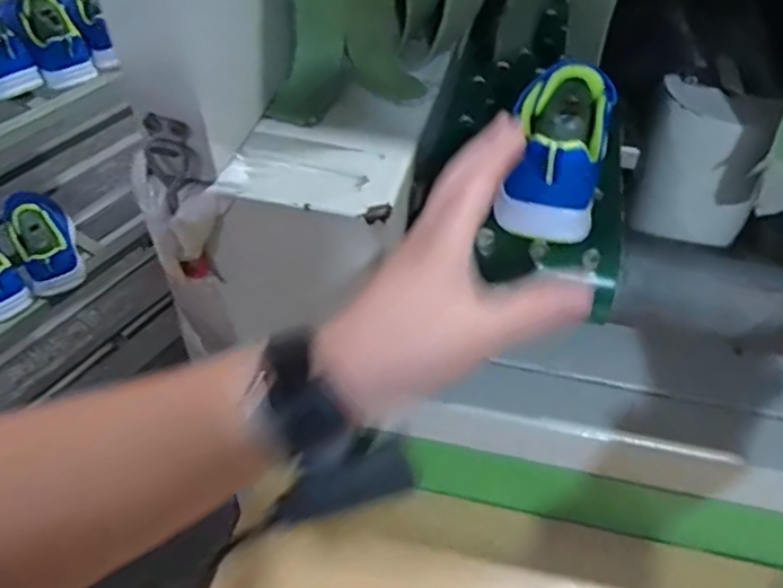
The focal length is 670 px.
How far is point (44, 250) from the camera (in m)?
0.86
